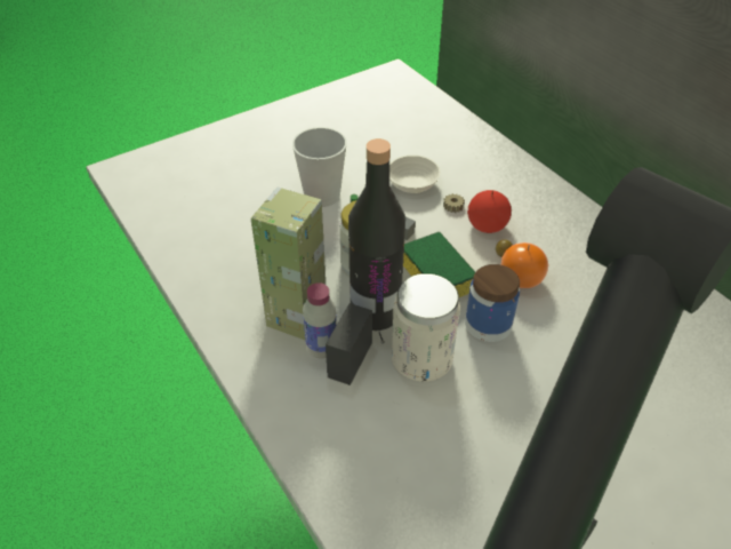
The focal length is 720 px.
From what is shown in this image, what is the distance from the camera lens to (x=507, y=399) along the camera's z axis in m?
0.97

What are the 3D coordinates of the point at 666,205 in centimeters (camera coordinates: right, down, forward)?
(16.1, -3.7, 38.8)

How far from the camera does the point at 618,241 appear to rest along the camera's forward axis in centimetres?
39.9

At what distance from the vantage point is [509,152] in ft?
4.47

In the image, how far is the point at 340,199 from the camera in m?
1.26

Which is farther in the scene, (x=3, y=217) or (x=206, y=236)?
(x=3, y=217)

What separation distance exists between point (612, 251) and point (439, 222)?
2.700ft

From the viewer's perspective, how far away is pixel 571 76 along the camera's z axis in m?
1.36

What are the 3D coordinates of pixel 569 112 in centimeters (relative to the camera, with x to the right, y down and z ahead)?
(39.5, -31.3, 140.1)

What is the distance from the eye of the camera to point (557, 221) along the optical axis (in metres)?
1.23

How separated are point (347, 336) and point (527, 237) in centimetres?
40.7

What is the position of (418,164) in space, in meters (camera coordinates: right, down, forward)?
(0.097, -0.200, 1.307)

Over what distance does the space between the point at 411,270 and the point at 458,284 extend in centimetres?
8.4

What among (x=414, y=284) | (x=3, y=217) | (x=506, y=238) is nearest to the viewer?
(x=414, y=284)

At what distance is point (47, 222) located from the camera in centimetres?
257.8

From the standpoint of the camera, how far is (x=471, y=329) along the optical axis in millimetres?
1037

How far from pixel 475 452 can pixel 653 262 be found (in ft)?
1.89

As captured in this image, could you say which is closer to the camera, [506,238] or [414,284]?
[414,284]

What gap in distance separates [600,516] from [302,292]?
1.515ft

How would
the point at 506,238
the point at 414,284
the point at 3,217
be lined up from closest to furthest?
1. the point at 414,284
2. the point at 506,238
3. the point at 3,217

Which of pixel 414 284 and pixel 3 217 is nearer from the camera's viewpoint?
pixel 414 284

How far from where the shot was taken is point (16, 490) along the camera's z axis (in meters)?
1.85

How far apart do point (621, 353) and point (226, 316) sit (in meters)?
0.77
